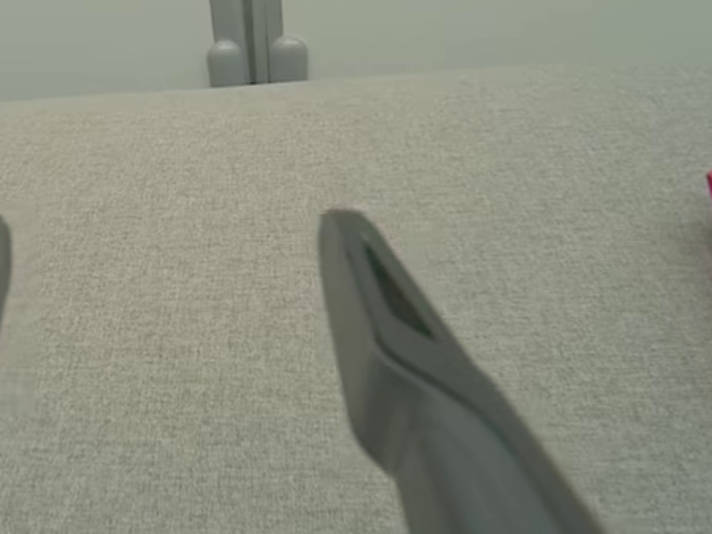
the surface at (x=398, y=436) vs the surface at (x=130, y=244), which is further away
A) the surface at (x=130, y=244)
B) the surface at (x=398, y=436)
A)
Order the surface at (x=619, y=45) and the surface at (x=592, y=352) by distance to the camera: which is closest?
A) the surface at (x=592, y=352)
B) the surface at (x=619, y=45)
A)
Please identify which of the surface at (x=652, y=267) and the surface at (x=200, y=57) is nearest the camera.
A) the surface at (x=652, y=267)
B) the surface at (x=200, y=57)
A)
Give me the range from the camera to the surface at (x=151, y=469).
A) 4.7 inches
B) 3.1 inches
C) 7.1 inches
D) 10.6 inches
D)
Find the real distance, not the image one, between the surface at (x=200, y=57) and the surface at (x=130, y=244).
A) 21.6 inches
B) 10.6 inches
A)
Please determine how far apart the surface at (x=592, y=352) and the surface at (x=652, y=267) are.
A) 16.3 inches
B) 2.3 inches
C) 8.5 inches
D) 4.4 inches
B)
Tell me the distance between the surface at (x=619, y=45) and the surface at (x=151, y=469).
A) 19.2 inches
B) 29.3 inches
B)
